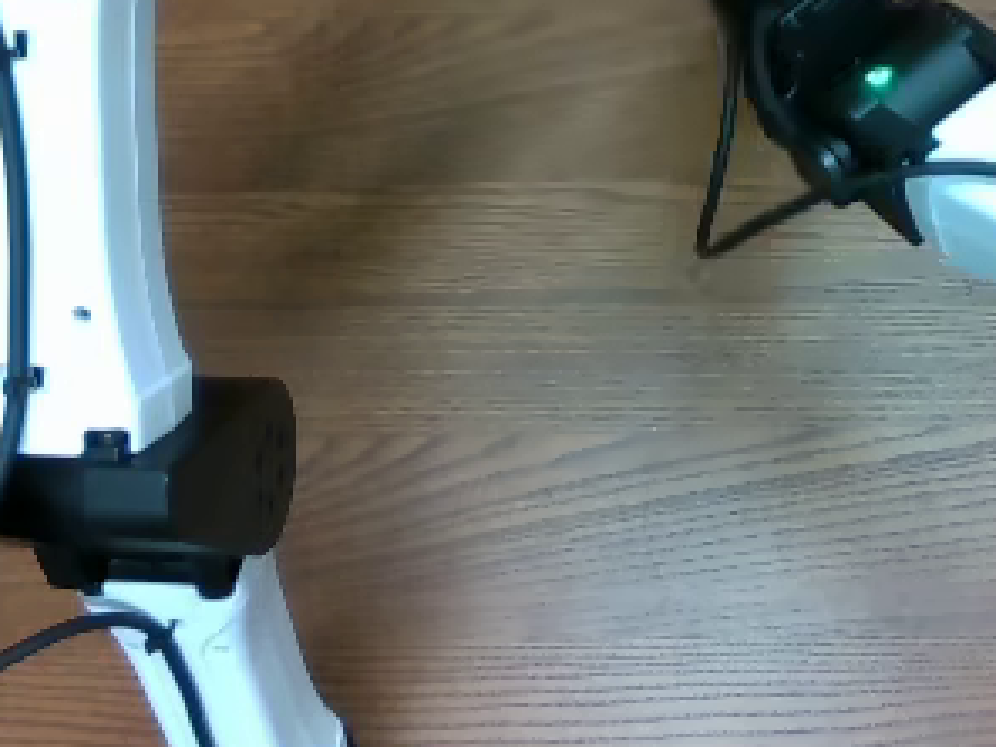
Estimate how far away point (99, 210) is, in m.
0.44
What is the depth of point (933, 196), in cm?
54.7
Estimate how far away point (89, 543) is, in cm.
52.3
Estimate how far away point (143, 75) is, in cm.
46.2
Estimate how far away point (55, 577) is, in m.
0.54
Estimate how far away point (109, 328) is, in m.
0.44
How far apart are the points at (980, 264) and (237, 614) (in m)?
0.30
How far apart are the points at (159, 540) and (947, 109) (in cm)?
30.4
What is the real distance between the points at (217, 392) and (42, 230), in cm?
10.7
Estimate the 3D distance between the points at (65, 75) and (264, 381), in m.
0.14
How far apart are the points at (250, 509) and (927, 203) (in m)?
0.26
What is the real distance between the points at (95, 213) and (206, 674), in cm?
22.7
